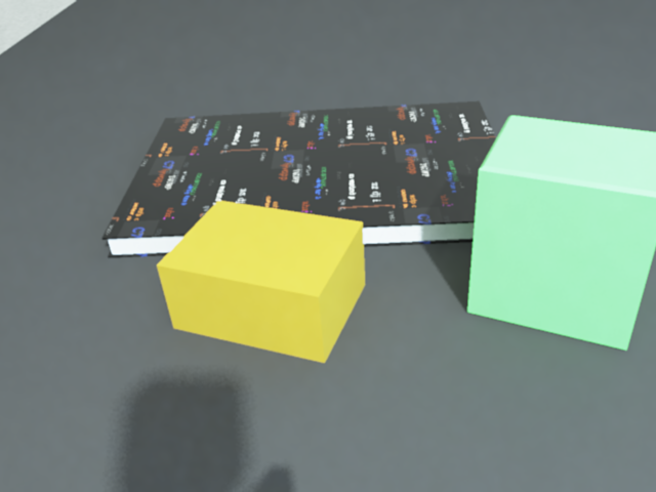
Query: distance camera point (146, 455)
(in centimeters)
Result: Around 21.4 cm.
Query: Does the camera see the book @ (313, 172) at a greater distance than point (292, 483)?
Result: Yes.
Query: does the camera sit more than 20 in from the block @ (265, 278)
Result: No.
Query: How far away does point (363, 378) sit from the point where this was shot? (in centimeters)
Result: Looks like 23.6 cm.
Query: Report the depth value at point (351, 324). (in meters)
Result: Its depth is about 0.260 m.
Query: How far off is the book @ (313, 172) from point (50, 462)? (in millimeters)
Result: My estimate is 188 mm.
